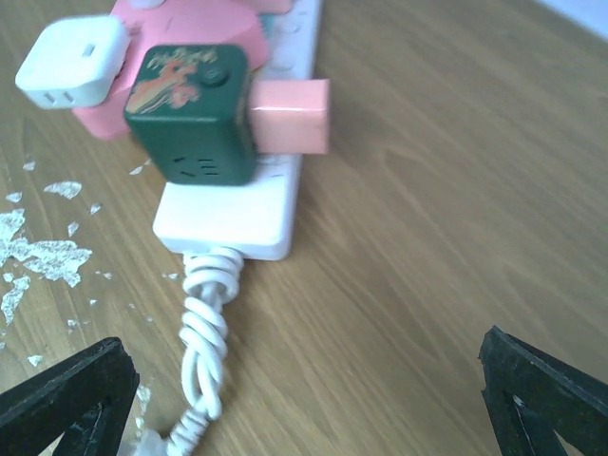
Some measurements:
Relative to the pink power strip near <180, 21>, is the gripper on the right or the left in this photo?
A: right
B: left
A

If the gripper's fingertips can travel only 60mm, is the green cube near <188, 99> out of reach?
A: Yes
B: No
A

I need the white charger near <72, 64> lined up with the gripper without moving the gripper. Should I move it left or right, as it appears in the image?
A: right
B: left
A

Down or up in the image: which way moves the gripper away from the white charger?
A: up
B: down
B

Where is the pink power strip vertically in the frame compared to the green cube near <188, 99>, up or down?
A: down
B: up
B

